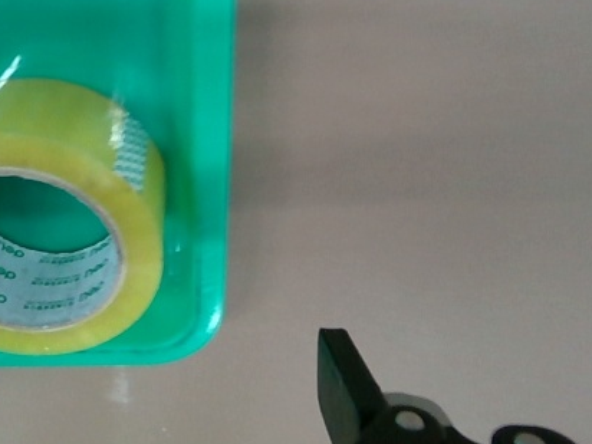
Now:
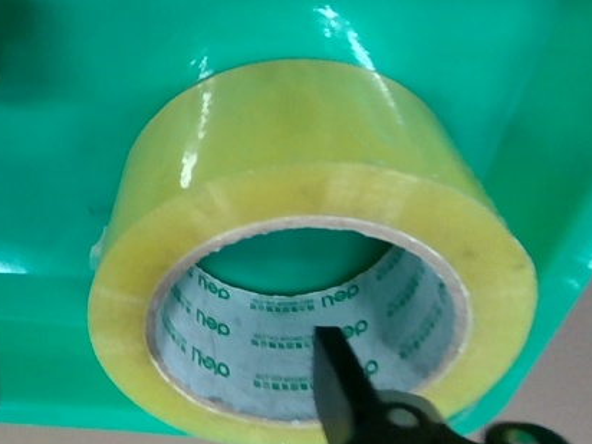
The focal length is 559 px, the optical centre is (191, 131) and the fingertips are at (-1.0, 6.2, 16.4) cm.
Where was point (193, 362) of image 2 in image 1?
out of view
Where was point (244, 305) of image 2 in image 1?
[35, 260]
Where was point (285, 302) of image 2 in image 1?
[66, 256]
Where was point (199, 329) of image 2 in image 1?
out of view
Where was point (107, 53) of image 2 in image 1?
out of view
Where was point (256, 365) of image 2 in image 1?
[29, 296]
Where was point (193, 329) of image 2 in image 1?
out of view
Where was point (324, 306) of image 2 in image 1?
[90, 255]
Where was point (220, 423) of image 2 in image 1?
out of view
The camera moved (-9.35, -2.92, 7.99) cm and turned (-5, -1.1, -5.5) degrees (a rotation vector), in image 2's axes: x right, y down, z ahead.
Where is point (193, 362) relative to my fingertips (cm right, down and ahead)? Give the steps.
Same point in image 1: out of view, so can't triangulate
Depth by eye ~ 16.4 cm
Right of the camera = (x - centre x) * depth / focal length = (193 - 191) * 16.4 / 559 = 0.1 cm
Down from the camera = (y - centre y) * depth / focal length = (362 - 131) * 16.4 / 559 = 6.8 cm
From the fingertips = (right, down, depth) - fingertips = (0.1, 6.8, 16.4) - (-1.0, 6.2, 16.4) = (1.1, 0.6, 0.0) cm
Is that point where the fingertips would close? yes
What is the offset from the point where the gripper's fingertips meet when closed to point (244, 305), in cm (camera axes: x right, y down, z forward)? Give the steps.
Same point in image 1: (35, 260)
Lens distortion: small
With the camera's turn undone = (35, 260) rotated by (5, 1.1, 5.5) degrees = (40, 194)
Disparity in x = 40 - 244 = -204 px
Pixels from centre = 40 - 191 = -151 px
Depth = (focal length * move right - pixels from centre * move ahead) / disparity = (559 * (-9.35) - (-151) * 7.99) / (-204) = (-5226.65 - (-1206.49)) / (-204) = -4020.16 / (-204) = 19.7 cm
Right of the camera = (x - centre x) * depth / focal length = (244 - 191) * 19.7 / 559 = 1.9 cm
Down from the camera = (y - centre y) * depth / focal length = (305 - 131) * 19.7 / 559 = 6.1 cm
From the fingertips = (right, down, depth) - fingertips = (1.9, 6.1, 19.7) - (-1.0, 6.2, 16.4) = (2.9, -0.1, 3.3) cm
Is that point where the fingertips would close? no
